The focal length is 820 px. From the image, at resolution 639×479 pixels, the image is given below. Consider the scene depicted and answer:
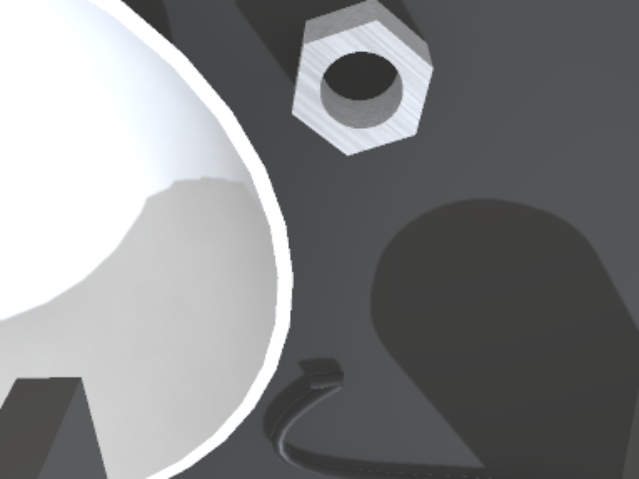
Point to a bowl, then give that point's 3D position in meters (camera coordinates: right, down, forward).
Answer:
[25,214], at (-0.067, -0.006, 0.190)

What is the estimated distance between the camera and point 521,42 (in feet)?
0.553

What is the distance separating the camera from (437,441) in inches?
9.32

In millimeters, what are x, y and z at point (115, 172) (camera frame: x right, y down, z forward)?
(-45, -15, 184)

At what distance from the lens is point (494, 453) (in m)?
0.239

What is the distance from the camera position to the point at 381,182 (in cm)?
18.8

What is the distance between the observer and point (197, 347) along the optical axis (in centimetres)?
19.7

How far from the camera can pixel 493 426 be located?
233 mm

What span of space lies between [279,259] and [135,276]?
0.052 metres

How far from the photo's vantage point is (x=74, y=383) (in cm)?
11.0

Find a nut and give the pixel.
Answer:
(374, 112)

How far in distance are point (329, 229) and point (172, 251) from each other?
0.037 metres

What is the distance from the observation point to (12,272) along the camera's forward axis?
200 millimetres

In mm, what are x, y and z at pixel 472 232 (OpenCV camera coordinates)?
(37, -2, 196)
